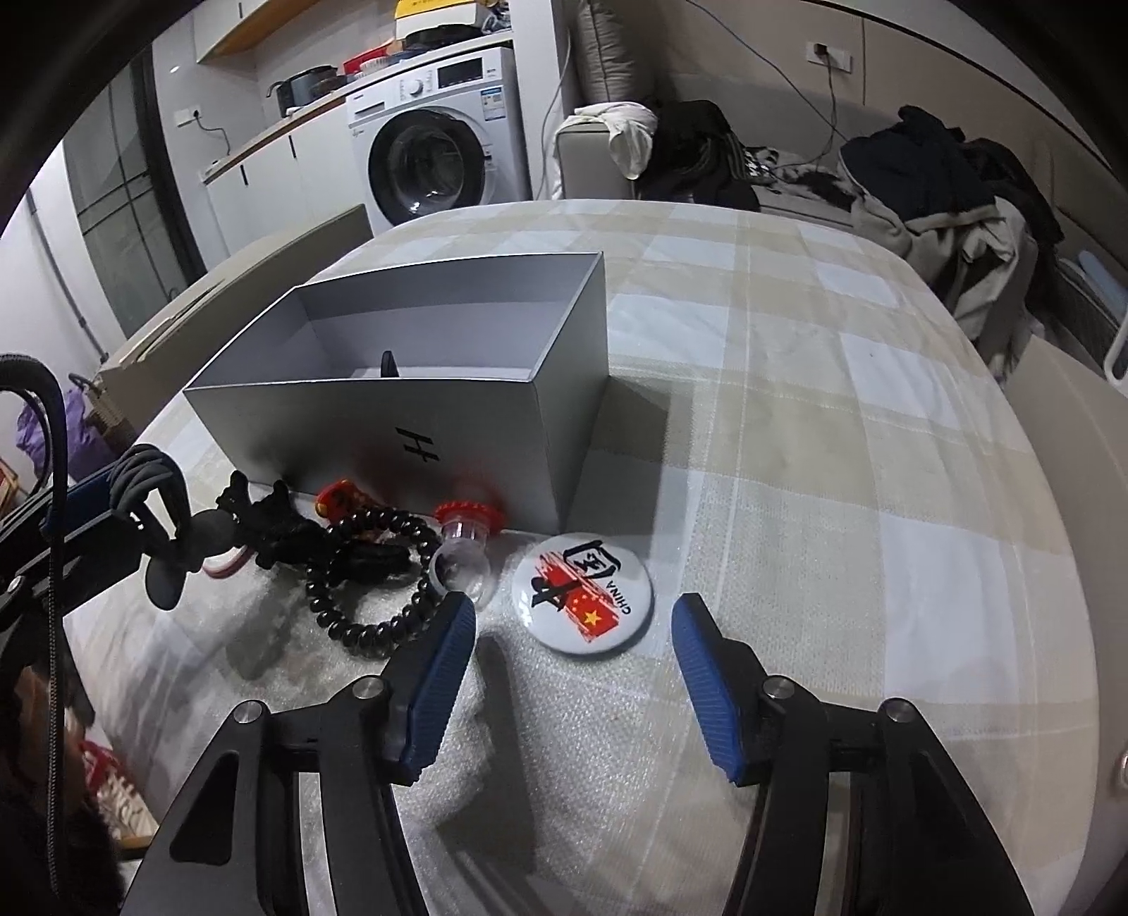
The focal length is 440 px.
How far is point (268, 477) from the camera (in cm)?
16.8
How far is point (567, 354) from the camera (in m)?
0.129
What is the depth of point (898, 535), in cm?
13.3
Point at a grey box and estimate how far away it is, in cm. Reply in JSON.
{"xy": [499, 344], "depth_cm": 20.2}
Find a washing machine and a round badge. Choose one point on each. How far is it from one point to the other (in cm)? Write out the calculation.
Washing machine: pixel (436, 132), depth ~ 91.6 cm
Round badge: pixel (581, 592), depth ~ 12.6 cm
Gap across the image ~ 116.8 cm
Depth gap = 91.6 - 12.6 = 79.0 cm
Straight-line distance = sqrt(gap across the image**2 + depth gap**2) = sqrt(116.8**2 + 79.0**2) = 141.0 cm
